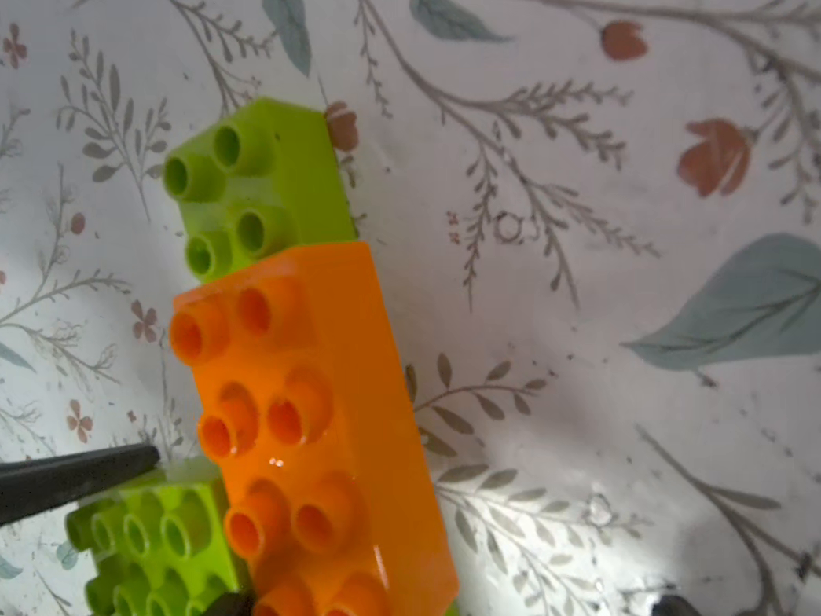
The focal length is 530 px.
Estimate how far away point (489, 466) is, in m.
0.12
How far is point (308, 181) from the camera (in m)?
0.11
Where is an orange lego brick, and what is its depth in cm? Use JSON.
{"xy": [283, 342], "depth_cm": 8.6}
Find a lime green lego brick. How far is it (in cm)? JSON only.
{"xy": [251, 178], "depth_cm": 10.2}
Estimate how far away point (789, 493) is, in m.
0.09
